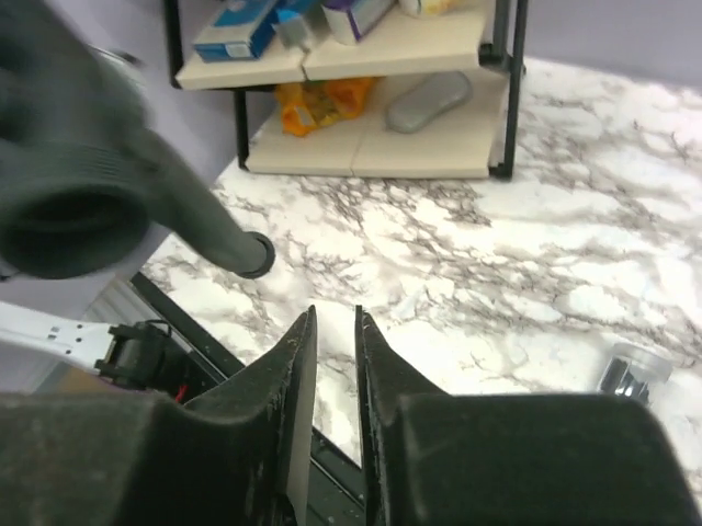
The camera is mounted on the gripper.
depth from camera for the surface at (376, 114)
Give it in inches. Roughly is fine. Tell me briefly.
In camera coordinates, the surface at (376, 114) has a depth of 31 inches.

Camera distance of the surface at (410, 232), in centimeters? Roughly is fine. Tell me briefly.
The surface at (410, 232) has a depth from the camera of 67 centimeters.

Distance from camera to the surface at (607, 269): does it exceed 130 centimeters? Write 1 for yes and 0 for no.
0

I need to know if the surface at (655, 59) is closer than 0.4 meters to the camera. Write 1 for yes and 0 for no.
0

